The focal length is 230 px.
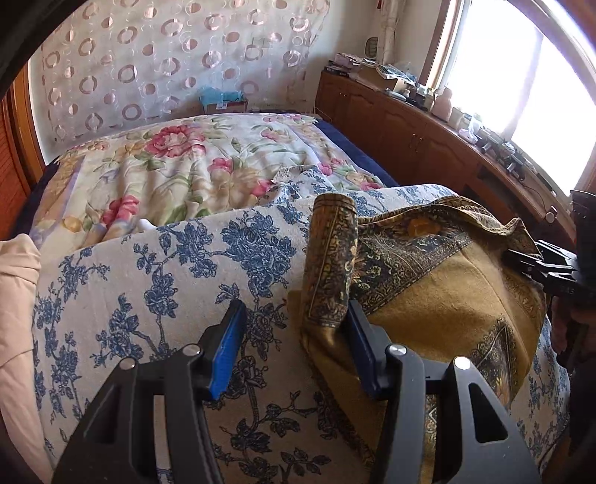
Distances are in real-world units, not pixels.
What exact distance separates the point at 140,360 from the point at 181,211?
482mm

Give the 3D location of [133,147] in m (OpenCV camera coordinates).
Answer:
(-0.661, -0.408, 0.692)

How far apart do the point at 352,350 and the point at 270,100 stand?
76.96 inches

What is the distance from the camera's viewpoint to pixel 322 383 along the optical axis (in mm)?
109

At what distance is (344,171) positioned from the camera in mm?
799

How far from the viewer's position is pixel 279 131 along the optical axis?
0.94 m

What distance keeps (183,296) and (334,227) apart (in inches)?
3.93

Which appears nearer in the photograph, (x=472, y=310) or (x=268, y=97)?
(x=472, y=310)

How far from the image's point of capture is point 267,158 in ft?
2.50

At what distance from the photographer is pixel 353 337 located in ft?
0.30

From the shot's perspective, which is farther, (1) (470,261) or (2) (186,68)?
(2) (186,68)

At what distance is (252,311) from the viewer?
0.13 meters

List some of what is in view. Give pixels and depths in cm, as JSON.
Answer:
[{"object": "blue-flowered sheet", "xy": [157, 298], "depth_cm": 12.4}]

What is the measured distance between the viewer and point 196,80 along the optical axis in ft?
3.96

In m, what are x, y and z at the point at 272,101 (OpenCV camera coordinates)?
(-0.191, -1.194, 1.599)

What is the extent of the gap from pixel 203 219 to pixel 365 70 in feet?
5.66

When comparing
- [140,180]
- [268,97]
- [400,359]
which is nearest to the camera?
[400,359]

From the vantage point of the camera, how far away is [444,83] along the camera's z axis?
3.658ft
